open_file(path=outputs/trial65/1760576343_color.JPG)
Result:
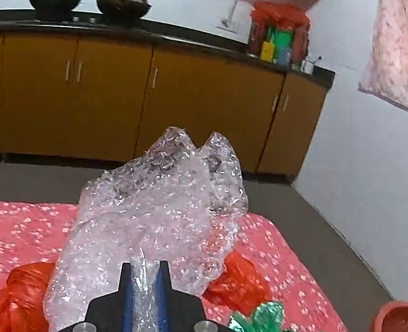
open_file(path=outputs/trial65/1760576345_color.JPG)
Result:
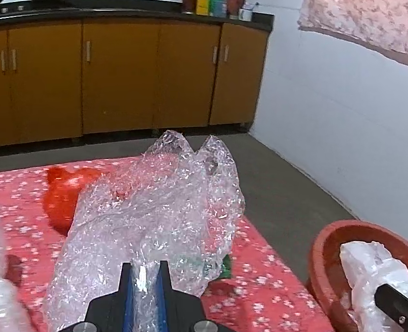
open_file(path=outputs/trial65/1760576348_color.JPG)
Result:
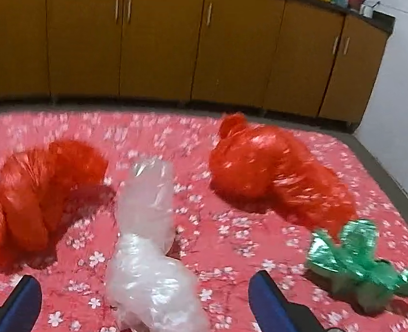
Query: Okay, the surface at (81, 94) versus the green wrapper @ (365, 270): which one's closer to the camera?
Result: The green wrapper @ (365, 270)
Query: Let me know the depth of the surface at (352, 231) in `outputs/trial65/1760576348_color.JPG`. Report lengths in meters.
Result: 0.23 meters
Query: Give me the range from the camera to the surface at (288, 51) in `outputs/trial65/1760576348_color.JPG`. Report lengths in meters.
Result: 1.50 meters
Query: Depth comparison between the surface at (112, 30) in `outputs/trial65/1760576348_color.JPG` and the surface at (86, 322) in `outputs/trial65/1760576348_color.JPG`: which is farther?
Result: The surface at (112, 30) in `outputs/trial65/1760576348_color.JPG`
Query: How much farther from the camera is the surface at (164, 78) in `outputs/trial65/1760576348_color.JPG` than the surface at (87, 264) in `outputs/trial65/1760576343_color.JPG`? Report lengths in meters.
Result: 1.38 meters
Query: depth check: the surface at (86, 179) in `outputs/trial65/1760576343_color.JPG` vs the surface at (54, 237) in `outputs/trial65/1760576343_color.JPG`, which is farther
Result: The surface at (86, 179) in `outputs/trial65/1760576343_color.JPG`
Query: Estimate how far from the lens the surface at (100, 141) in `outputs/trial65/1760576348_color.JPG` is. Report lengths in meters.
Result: 0.33 meters
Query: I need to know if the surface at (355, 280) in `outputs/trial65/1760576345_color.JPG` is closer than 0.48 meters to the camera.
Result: Yes
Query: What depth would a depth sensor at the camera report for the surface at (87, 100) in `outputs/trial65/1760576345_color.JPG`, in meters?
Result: 1.49 meters
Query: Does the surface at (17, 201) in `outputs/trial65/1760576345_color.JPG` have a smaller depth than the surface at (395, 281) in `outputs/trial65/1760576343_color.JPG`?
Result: Yes
